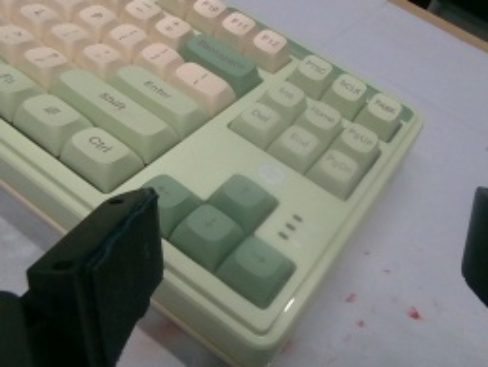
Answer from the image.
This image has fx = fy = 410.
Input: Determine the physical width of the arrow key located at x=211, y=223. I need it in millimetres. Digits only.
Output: 17
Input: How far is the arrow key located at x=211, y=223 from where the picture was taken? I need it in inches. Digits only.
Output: 5.2
